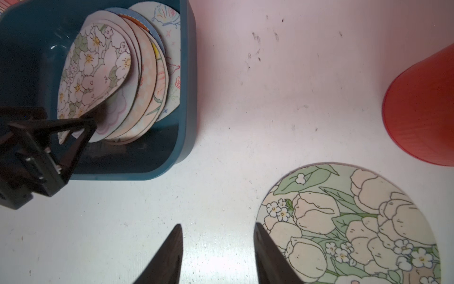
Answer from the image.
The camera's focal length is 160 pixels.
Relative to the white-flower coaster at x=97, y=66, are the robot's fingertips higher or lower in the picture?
In the picture, the robot's fingertips appear lower than the white-flower coaster at x=97, y=66.

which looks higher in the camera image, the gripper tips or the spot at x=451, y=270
In the camera image, the gripper tips appear higher than the spot at x=451, y=270.

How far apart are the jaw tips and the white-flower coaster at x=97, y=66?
Around 0.285 m, I'd say.

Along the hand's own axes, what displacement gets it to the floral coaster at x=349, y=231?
Measured from the fingertips in the gripper frame, the floral coaster at x=349, y=231 lies 0.146 m to the right, 0.078 m down and 0.058 m forward.

